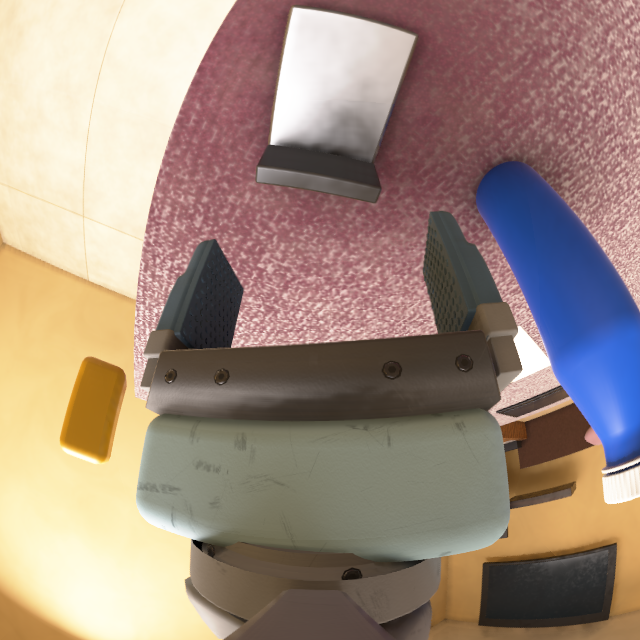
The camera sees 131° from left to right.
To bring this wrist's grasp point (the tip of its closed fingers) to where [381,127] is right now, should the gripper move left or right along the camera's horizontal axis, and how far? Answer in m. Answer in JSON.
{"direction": "right", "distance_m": 0.035}

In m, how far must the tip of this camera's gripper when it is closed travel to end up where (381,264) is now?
0.14

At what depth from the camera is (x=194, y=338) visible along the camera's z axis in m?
0.10

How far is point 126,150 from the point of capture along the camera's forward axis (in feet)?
2.38

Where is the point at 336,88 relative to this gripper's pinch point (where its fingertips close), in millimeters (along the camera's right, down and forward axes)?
(7, -98, -9)

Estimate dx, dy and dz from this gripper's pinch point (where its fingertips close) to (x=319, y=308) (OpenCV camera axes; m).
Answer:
(-0.002, 0.018, 0.186)

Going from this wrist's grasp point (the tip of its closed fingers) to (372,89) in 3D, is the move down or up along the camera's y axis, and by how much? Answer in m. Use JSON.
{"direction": "up", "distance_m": 0.098}

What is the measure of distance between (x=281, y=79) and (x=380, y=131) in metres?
0.07

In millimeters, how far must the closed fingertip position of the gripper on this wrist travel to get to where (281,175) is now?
51

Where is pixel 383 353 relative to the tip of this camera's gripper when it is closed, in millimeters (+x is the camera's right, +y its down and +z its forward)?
(13, 39, -62)

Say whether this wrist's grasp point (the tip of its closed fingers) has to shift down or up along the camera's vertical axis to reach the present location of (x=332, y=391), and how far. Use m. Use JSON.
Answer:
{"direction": "down", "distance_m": 0.048}

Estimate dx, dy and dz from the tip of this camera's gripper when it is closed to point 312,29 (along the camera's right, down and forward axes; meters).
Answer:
(-0.006, -0.119, -0.039)

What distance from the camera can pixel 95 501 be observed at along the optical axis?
85.4 cm

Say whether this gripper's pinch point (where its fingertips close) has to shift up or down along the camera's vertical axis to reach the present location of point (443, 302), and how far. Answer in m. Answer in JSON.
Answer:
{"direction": "down", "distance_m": 0.024}

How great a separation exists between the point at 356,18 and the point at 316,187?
0.10m

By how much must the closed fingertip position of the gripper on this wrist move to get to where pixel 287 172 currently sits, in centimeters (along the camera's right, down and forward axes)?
(-1.9, -4.7, 0.6)

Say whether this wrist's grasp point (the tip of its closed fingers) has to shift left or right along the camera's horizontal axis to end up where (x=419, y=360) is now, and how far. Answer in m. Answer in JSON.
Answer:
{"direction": "right", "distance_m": 0.021}

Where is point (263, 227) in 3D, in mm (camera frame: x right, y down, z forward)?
(-47, -77, 221)

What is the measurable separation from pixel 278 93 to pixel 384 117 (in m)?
0.06

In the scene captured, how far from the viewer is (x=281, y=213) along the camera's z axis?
209mm
